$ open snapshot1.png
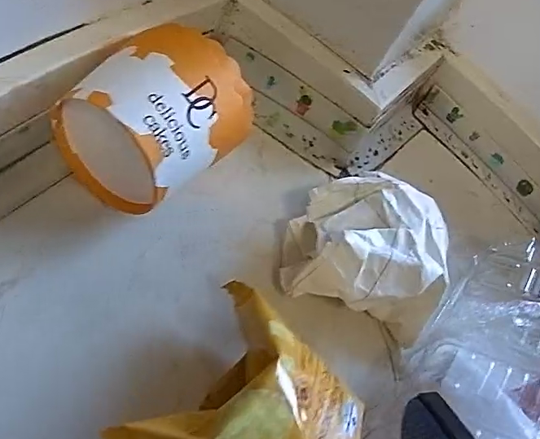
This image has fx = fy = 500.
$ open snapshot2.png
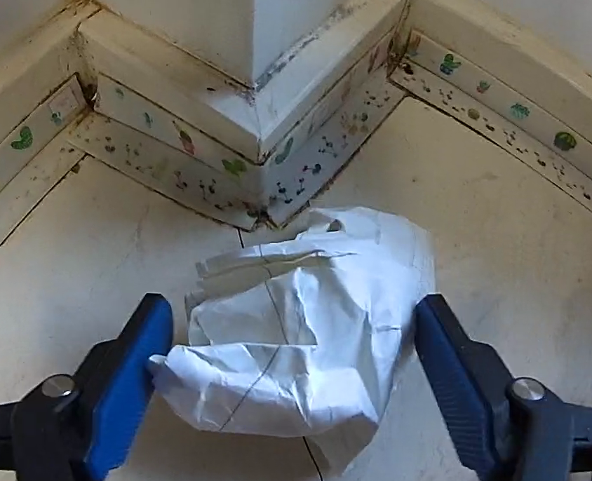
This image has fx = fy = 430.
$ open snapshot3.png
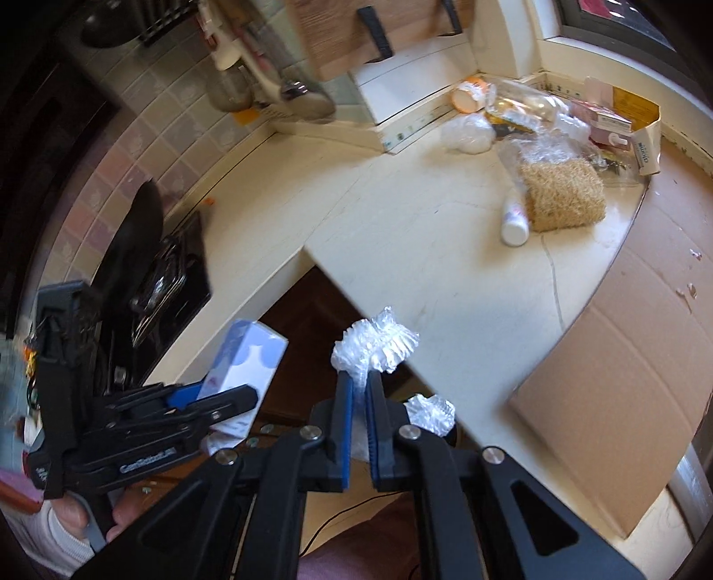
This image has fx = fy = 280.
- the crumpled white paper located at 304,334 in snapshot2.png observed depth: 0.09m
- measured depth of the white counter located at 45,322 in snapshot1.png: 0.15m
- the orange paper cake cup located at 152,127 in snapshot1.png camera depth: 0.15m
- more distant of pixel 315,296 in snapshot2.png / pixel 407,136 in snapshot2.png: pixel 407,136 in snapshot2.png
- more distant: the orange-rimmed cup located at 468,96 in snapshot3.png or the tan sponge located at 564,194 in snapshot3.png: the orange-rimmed cup
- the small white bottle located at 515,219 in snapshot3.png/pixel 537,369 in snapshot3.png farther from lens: the small white bottle located at 515,219 in snapshot3.png
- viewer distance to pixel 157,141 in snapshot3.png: 0.48m
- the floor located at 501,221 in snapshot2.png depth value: 0.14m
